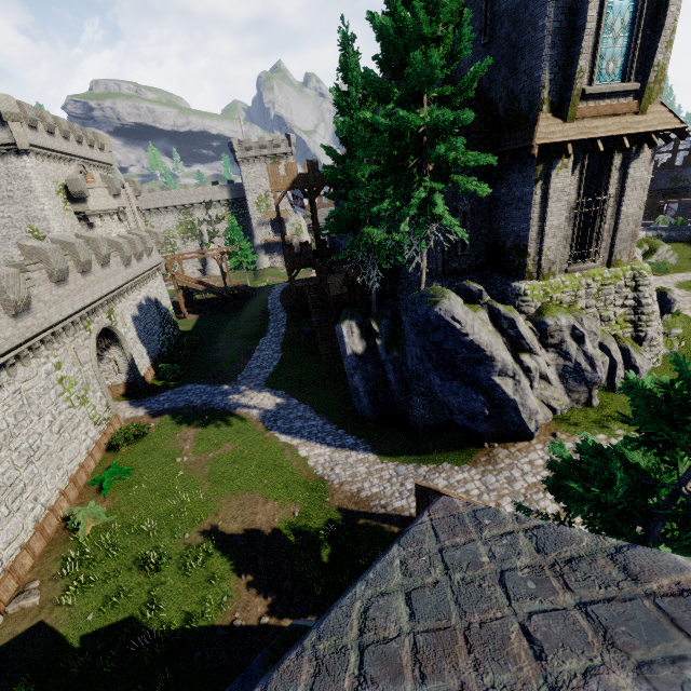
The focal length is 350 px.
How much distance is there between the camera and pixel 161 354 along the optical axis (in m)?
33.6

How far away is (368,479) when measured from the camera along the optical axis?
16.3 m

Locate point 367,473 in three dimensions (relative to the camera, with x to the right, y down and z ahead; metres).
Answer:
(1.07, 6.20, 16.75)

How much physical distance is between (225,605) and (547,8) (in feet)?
79.6

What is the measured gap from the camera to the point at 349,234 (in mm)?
35000

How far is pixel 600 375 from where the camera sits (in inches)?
575

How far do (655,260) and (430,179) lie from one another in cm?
3037

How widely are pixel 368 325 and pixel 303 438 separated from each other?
7.88 meters

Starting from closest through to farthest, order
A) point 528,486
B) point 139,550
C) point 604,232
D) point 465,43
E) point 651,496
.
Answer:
point 651,496 → point 465,43 → point 528,486 → point 139,550 → point 604,232

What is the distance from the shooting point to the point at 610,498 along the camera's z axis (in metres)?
6.14

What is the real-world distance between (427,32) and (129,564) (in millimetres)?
21864

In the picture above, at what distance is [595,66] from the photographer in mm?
13148

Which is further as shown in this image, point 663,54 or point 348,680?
point 663,54

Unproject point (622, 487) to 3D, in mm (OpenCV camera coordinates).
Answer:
(4797, 2459, 5984)

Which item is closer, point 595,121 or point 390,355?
point 595,121

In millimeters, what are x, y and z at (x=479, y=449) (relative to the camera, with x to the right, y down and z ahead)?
(5930, 4596, 15242)

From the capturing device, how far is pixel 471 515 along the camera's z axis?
1.59m

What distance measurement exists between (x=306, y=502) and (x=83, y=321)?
59.6 feet

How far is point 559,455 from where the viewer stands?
8914mm

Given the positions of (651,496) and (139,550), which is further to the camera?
(139,550)

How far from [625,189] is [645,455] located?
13.3m

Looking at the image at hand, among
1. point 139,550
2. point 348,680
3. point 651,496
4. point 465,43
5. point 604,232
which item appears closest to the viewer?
point 348,680

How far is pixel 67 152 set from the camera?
37.5 m
